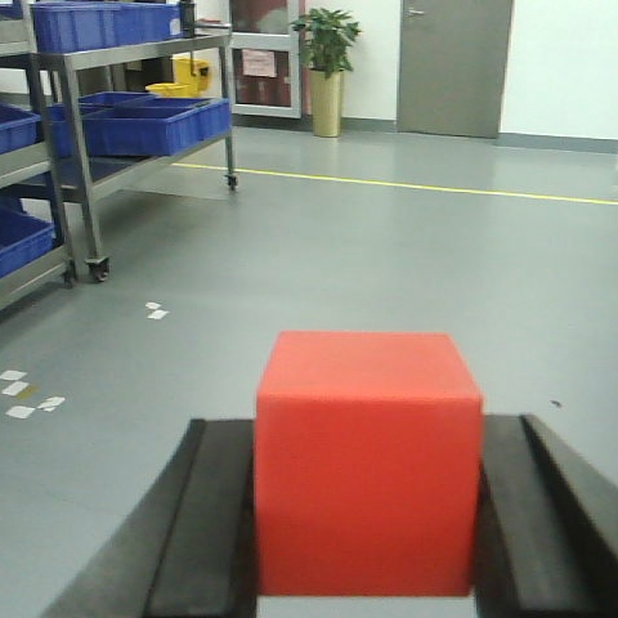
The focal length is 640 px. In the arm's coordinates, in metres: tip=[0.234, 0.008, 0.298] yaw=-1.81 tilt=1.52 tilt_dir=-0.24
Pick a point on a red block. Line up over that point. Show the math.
Red block: at (368, 483)
Spot straight below the gripper: (358, 448)
Error right in the picture ≈ 0.001 m
Error up in the picture ≈ -0.025 m
Picture right, in the arm's axes = (cos(yaw), sin(yaw)) = (cos(-1.81), sin(-1.81)) = (-0.237, -0.972)
Picture up, in the arm's axes = (-sin(yaw), cos(yaw)) = (0.972, -0.237)
Move = error right · picture right + error up · picture up = 0.001 · (-0.237, -0.972) + (-0.025) · (0.972, -0.237) = (-0.025, 0.005) m
Target = tip + move = (0.234, 0.008) + (-0.025, 0.005) = (0.209, 0.013) m
Length of the move = √((-0.025)² + 0.005²) = 0.025 m
Lined up to begin with (within 0.02 m)? 0.025 ≥ 0.02, so no
